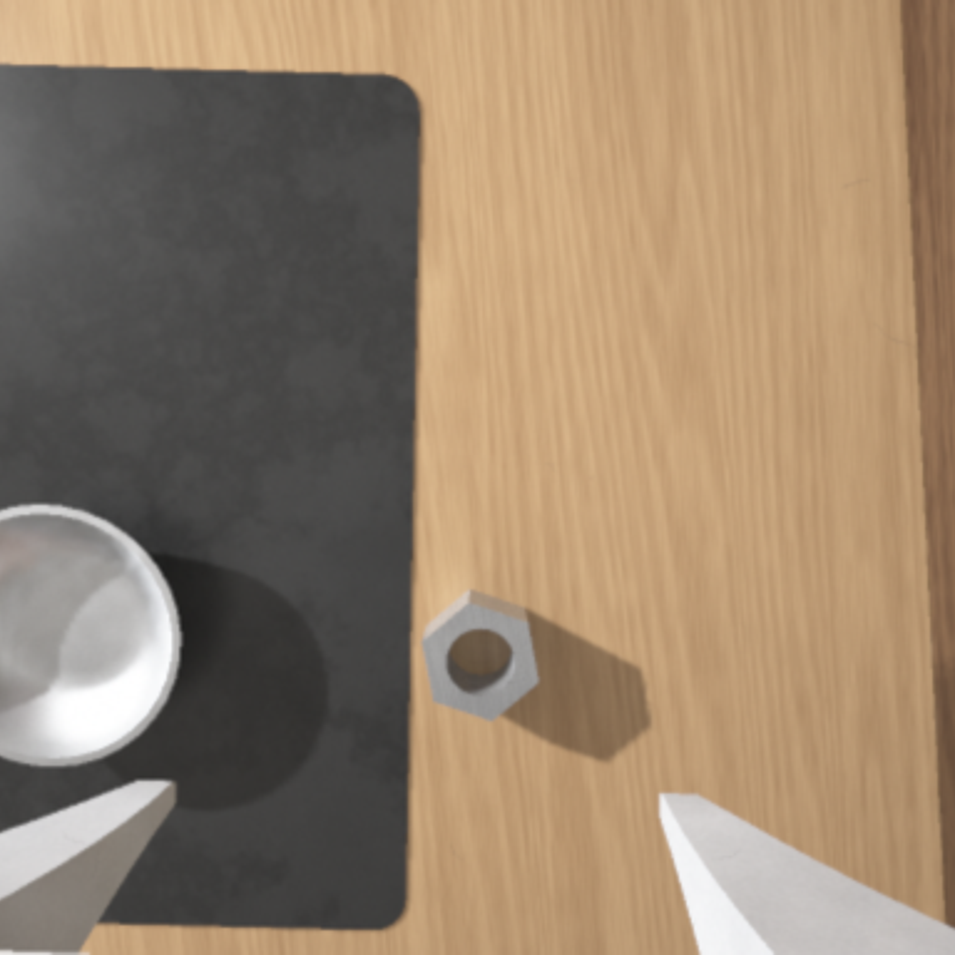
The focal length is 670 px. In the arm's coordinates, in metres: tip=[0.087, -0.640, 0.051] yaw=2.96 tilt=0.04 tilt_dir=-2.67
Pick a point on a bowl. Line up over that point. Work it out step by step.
Bowl: at (46, 635)
Where the gripper would land: (444, 644)
Gap right in the picture ~ -0.152 m
Gap up in the picture ~ -0.003 m
Picture right, in the arm's axes = (cos(yaw), sin(yaw)) = (cos(2.96), sin(2.96)) = (-0.984, 0.181)
Picture up, in the arm's axes = (-sin(yaw), cos(yaw)) = (-0.181, -0.984)
Move = gap right * picture right + gap up * picture up = -0.152 * (-0.984, 0.181) + (-0.003) * (-0.181, -0.984) = (0.150, -0.025) m
New position = tip + move = (0.087, -0.640) + (0.150, -0.025) = (0.237, -0.665) m
Distance to move = sqrt(0.150**2 + (-0.025)**2) = 0.152 m
Lined up already (within 0.02 m)? 0.152 >= 0.02, so no
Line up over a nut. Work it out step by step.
Nut: at (463, 682)
Where the gripper would land: (444, 644)
Gap right in the picture ~ 0.007 m
Gap up in the picture ~ -0.017 m
Picture right, in the arm's axes = (cos(yaw), sin(yaw)) = (cos(2.96), sin(2.96)) = (-0.984, 0.181)
Picture up, in the arm's axes = (-sin(yaw), cos(yaw)) = (-0.181, -0.984)
Move = gap right * picture right + gap up * picture up = 0.007 * (-0.984, 0.181) + (-0.017) * (-0.181, -0.984) = (-0.004, 0.018) m
New position = tip + move = (0.087, -0.640) + (-0.004, 0.018) = (0.083, -0.622) m
Distance to move = sqrt((-0.004)**2 + 0.018**2) = 0.018 m
Lined up already (within 0.02 m)? 0.018 < 0.02, so yes
